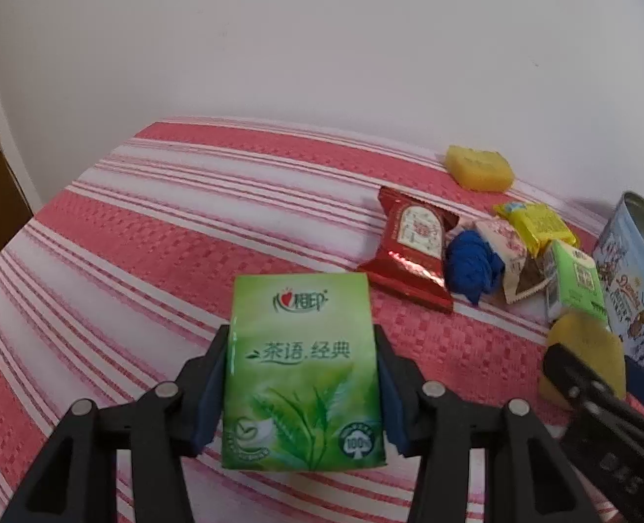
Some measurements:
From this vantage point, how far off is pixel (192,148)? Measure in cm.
27.9 centimeters
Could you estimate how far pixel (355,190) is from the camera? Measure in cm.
23.6 centimeters
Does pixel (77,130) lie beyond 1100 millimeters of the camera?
No
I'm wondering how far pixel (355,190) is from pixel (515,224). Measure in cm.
13.5 centimeters
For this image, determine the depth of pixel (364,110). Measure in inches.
12.1 inches
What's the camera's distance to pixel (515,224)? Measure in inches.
7.9 inches
